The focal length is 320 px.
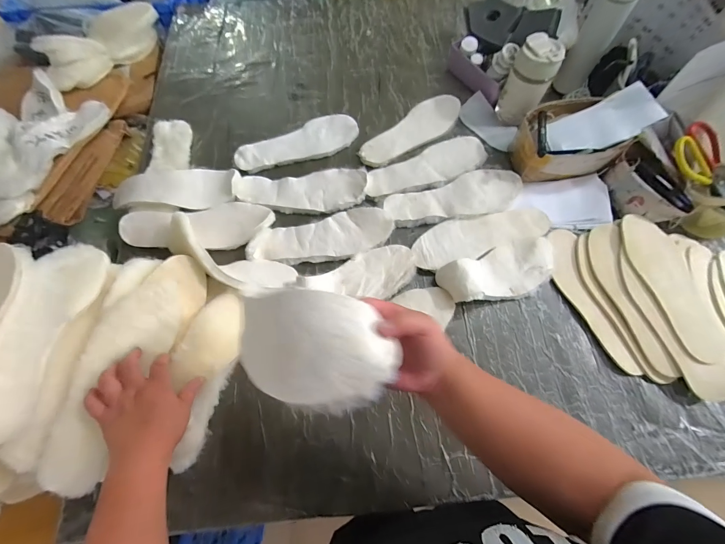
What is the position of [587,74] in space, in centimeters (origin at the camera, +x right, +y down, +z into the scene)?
(48.9, -42.8, 69.3)

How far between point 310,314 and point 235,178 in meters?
0.48

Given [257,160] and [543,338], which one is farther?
[257,160]

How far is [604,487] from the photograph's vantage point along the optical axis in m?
0.28

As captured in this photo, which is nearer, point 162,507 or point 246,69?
point 162,507

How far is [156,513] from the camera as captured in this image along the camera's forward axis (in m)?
0.34

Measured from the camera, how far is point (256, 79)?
0.77 m

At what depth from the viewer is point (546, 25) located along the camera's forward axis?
2.213ft

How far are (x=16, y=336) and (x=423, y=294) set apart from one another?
566 mm

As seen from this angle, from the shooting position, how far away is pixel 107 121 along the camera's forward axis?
70.5 cm

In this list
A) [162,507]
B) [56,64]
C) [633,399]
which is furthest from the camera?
[56,64]

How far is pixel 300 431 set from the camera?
49.6 centimetres

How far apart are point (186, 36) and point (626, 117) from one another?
1016 mm

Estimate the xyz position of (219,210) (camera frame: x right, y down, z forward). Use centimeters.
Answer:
(-27.7, -11.9, 62.0)

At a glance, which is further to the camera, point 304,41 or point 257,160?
point 304,41

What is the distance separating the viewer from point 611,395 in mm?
509

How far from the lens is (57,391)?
422mm

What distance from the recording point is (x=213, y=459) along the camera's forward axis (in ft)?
1.57

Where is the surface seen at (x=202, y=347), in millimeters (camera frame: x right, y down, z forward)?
(-242, 115, 484)

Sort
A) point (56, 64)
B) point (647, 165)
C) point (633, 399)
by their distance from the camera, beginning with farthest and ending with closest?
1. point (56, 64)
2. point (647, 165)
3. point (633, 399)

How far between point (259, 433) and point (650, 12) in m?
1.04

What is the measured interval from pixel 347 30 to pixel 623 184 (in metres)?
0.74

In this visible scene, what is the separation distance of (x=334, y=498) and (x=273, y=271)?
0.37 meters
